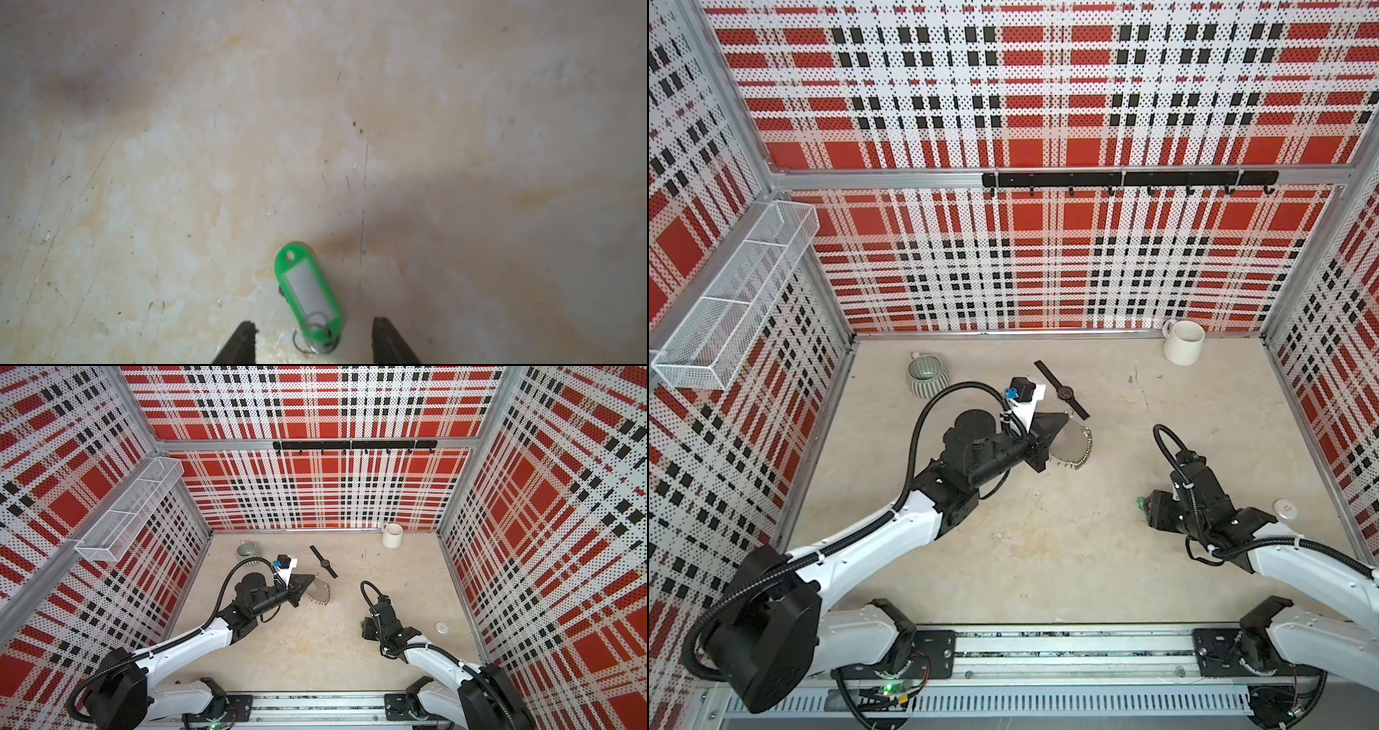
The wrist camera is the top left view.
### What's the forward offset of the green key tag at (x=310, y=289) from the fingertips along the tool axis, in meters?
Still 0.036 m.

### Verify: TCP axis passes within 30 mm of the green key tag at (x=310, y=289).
Yep.

